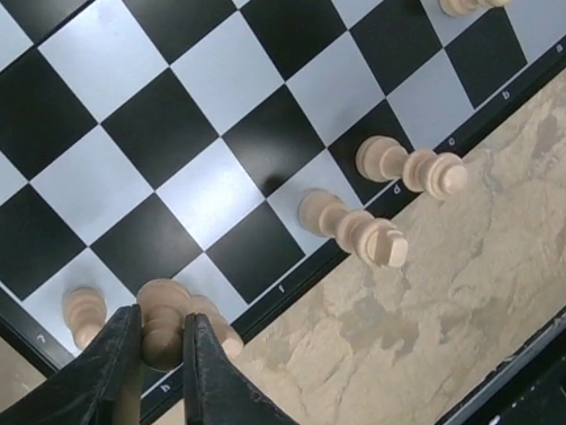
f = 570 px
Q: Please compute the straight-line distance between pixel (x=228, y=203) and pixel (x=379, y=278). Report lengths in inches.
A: 3.8 inches
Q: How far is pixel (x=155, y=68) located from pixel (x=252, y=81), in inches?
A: 1.4 inches
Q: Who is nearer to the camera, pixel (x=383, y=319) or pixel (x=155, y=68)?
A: pixel (x=155, y=68)
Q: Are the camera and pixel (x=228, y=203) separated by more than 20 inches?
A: no
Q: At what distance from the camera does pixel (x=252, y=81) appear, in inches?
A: 8.3 inches
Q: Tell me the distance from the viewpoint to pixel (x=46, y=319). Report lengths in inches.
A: 7.8 inches
